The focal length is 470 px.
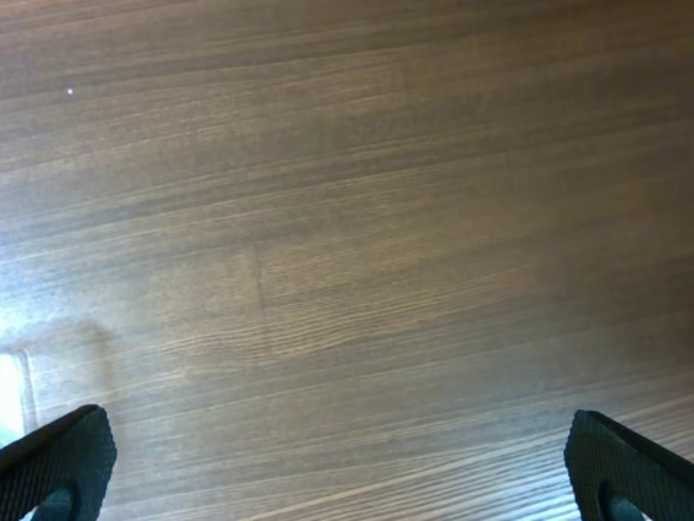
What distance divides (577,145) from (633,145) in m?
0.056

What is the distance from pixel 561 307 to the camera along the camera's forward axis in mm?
424

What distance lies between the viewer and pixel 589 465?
88 mm

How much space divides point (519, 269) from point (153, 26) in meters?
0.408

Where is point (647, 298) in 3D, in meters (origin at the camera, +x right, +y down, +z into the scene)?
(0.274, 0.035, 0.429)

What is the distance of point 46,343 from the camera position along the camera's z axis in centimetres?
39.6

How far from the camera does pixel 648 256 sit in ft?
1.425

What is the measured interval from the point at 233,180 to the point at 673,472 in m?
0.398

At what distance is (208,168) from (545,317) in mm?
331

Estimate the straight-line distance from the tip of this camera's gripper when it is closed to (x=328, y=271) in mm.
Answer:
322

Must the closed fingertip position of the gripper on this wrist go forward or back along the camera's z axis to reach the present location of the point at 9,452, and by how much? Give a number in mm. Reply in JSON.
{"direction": "back", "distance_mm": 25}

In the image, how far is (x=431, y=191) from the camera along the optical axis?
0.430 meters

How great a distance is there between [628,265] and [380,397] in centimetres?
25.7

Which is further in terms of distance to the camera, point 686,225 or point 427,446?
point 686,225

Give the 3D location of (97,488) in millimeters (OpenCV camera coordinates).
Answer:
(-48, 44, 90)

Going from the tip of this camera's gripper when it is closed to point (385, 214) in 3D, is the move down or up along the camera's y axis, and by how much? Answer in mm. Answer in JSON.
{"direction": "up", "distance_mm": 76}

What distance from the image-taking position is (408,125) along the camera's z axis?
1.433ft

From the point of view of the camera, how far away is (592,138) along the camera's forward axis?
1.462 ft

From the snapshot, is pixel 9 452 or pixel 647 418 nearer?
pixel 9 452

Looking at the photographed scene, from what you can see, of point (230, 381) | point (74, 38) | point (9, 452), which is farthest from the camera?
point (74, 38)

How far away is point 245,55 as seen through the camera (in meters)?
0.437

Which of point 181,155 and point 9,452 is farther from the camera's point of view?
point 181,155

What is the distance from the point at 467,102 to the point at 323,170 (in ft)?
0.500

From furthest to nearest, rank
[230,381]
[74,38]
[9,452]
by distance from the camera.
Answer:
[74,38], [230,381], [9,452]

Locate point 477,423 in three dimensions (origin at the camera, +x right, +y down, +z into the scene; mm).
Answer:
(113, 141, 407)

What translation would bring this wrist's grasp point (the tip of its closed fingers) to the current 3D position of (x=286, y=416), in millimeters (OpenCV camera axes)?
(-50, 98, 304)

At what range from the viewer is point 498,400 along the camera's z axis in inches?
16.15
